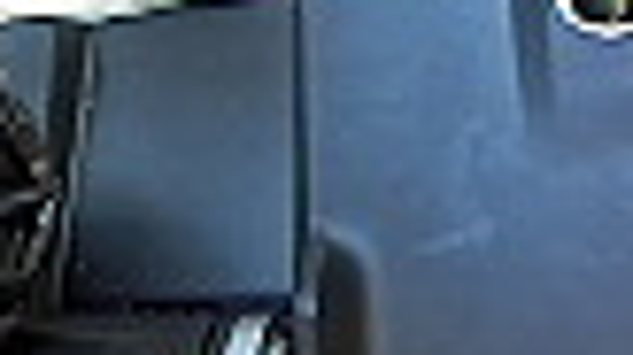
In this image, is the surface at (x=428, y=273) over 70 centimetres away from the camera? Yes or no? No
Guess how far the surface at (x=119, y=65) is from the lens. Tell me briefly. It's about 59.5 centimetres away.
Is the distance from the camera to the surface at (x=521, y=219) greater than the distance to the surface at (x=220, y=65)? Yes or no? No
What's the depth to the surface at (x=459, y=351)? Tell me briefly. It's 40.7 centimetres away.
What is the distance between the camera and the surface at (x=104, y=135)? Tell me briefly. Looks like 57.1 centimetres.
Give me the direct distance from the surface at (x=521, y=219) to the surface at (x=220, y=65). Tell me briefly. Around 26.7 centimetres.
